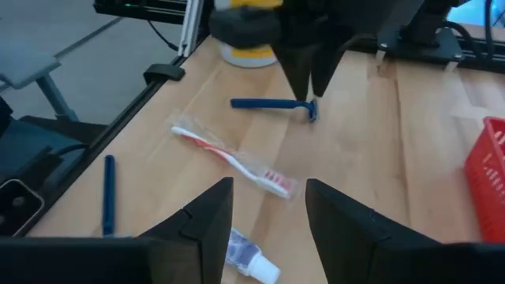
[request] Of pixel (400,229) and the white tube at (246,258), which is a longer way from the camera?
[reply] the white tube at (246,258)
[request] Q: distance between pixel (400,229) and the white tube at (246,258)?
[reply] 15.6 cm
[request] What's the distance from my viewpoint to pixel (25,94)?
[reply] 172.0 cm
[request] Camera distance of pixel (243,208)?
[reply] 24.7 cm
[request] I need to know which is nearer the camera, pixel (292,199) or pixel (32,90).
[reply] pixel (292,199)
[request] what depth is pixel (361,218) at
[reply] 7.0 cm
